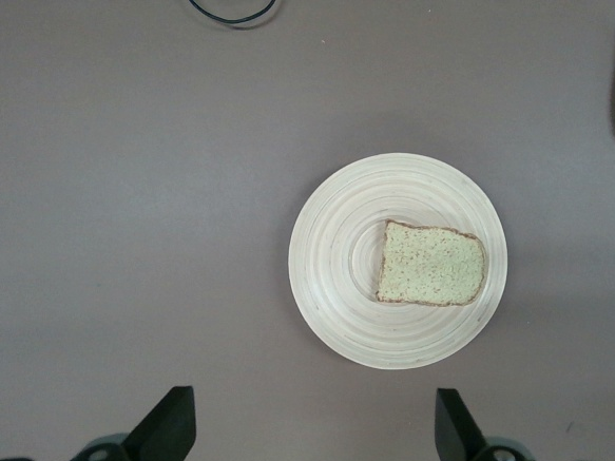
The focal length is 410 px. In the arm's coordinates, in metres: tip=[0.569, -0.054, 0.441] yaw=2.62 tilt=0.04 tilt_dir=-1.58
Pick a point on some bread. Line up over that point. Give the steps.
Bread: pixel (435, 266)
Spot straight below the gripper: (340, 284)
Error right in the picture ~ 0.134 m
Error up in the picture ~ 0.026 m
Picture right, in the arm's axes = (cos(yaw), sin(yaw)) = (cos(2.62), sin(2.62)) = (-0.867, 0.498)
Picture up, in the arm's axes = (-sin(yaw), cos(yaw)) = (-0.498, -0.867)
Move = error right * picture right + error up * picture up = 0.134 * (-0.867, 0.498) + 0.026 * (-0.498, -0.867) = (-0.129, 0.044) m
New position = tip + move = (0.569, -0.054) + (-0.129, 0.044) = (0.440, -0.010) m
Distance to move = sqrt((-0.129)**2 + 0.044**2) = 0.136 m
Already lined up (within 0.02 m)? 0.136 >= 0.02, so no
